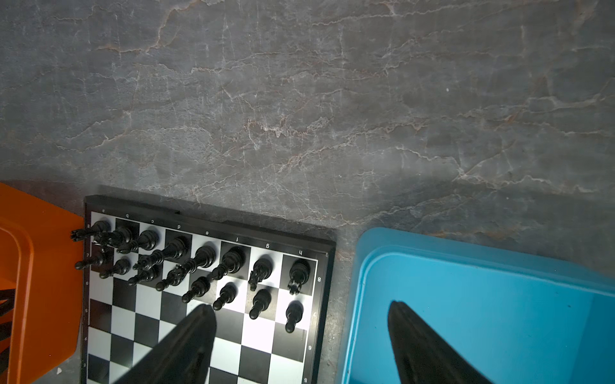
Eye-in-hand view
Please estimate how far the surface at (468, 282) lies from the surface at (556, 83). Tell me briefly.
Straight line: 16.0 cm.
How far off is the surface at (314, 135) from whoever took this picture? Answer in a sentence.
That's 20.1 cm.
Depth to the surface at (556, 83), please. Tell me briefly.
16.4 cm or so.
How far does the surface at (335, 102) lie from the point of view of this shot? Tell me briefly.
Roughly 19.6 cm.
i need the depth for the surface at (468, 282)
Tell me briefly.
Roughly 18.3 cm.
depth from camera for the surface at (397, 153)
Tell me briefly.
Maybe 18.9 cm.
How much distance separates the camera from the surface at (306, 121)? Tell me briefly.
Maybe 20.2 cm.
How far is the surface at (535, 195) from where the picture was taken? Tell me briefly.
Approximately 17.2 cm.
